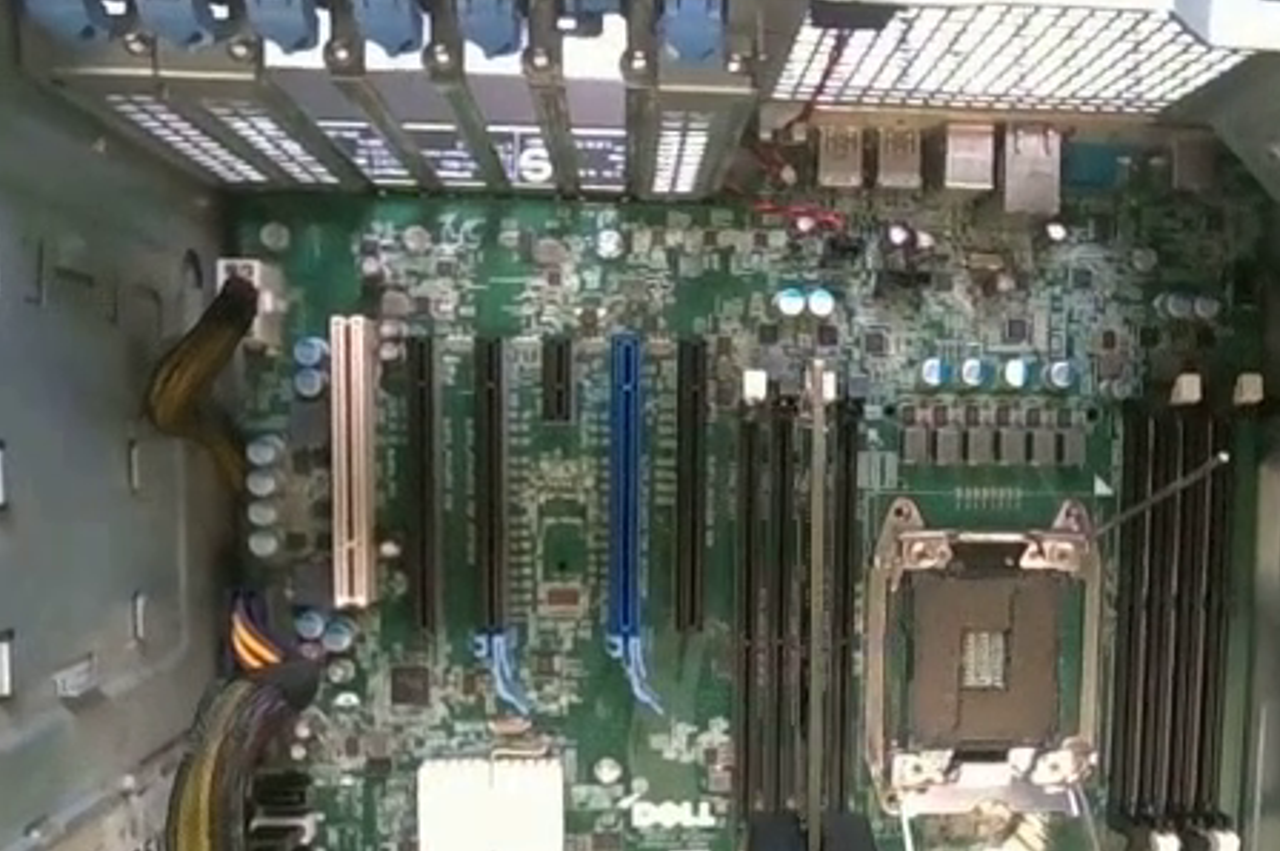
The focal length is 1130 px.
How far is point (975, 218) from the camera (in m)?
0.35
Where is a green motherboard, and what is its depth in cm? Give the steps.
Location: (667, 441)
Endpoints: (262, 602), (1112, 553)
Size in pixels = sqrt((1112 - 262)^2 + (602 - 553)^2) = 851 px
Physical size: about 26.9 cm
Depth = focal length * physical size / size in pixels = 1130 * 26.9 / 851 = 35.7 cm
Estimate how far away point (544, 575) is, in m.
0.35
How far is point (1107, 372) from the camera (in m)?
0.36
